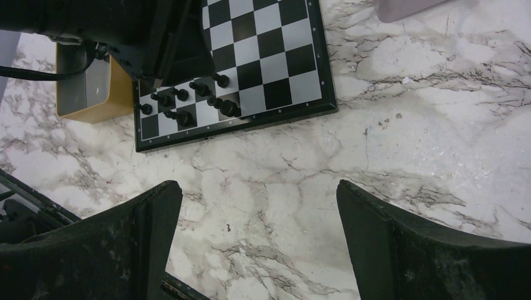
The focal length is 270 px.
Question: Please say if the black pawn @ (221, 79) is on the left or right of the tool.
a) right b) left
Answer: b

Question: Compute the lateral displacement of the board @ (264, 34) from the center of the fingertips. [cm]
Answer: Right: 0.3 cm.

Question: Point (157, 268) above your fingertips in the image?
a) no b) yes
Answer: a

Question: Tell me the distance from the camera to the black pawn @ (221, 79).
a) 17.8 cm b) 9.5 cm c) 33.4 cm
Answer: c

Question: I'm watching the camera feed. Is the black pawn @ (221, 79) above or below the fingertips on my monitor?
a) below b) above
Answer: b

